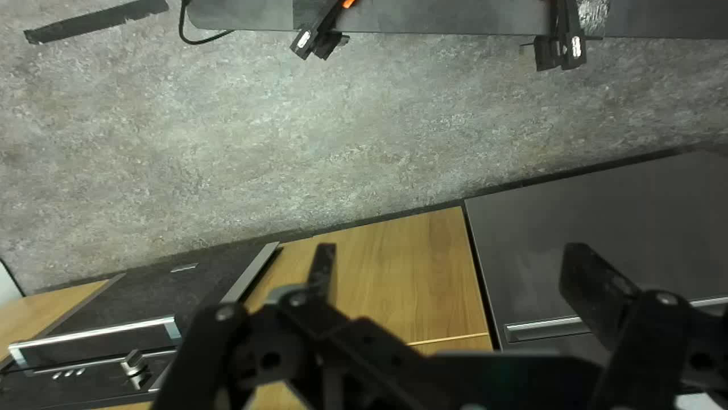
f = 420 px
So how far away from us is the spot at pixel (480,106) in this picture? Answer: About 1.19 m.
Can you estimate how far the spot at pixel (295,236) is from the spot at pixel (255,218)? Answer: About 0.15 m.
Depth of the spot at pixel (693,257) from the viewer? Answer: About 0.65 m.
